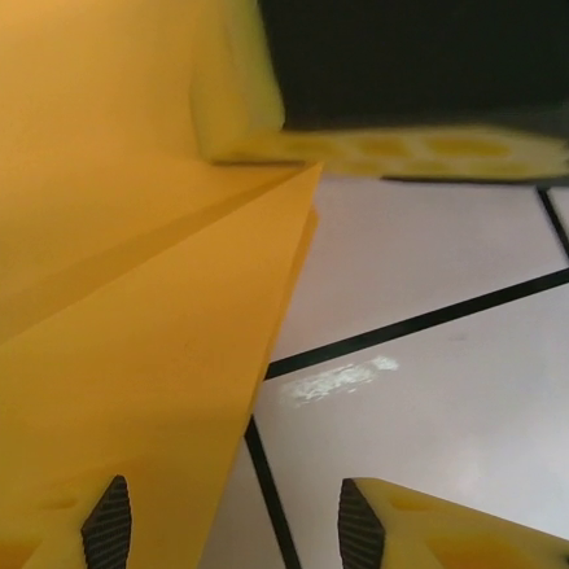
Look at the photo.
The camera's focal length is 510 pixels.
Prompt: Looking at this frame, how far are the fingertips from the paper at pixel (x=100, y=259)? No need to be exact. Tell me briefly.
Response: Estimated at 8 centimetres.

